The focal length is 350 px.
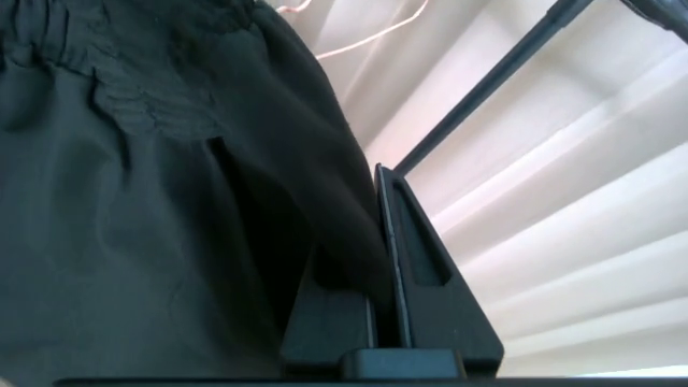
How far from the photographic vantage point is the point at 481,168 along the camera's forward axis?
0.72 metres

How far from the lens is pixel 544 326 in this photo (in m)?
1.00

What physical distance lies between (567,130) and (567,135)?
0.46 inches

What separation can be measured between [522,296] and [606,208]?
1.247ft

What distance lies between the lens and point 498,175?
2.333 feet

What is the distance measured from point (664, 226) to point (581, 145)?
0.24 metres

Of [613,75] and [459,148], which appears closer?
[613,75]

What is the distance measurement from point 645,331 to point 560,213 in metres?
0.48

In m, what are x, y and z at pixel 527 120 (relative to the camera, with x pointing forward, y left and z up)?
(0.609, -0.333, 0.132)

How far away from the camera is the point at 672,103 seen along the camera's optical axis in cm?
49.7

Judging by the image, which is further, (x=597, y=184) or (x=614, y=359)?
(x=614, y=359)

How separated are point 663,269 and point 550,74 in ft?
1.69

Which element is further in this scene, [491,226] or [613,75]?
[491,226]

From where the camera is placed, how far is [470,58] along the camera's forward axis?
0.58m

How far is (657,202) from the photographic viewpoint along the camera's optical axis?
60.9 centimetres

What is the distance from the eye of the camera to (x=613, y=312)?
33.61 inches

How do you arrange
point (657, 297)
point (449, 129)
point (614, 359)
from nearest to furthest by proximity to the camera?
point (449, 129) < point (657, 297) < point (614, 359)

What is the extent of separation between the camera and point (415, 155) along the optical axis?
46.4cm

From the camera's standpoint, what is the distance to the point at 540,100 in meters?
0.58

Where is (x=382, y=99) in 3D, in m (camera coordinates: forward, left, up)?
(0.713, -0.085, 0.197)

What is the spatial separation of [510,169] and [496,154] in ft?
0.15

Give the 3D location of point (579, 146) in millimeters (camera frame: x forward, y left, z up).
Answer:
(598, -423, 84)

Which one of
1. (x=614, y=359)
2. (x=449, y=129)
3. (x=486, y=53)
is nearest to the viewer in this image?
(x=449, y=129)
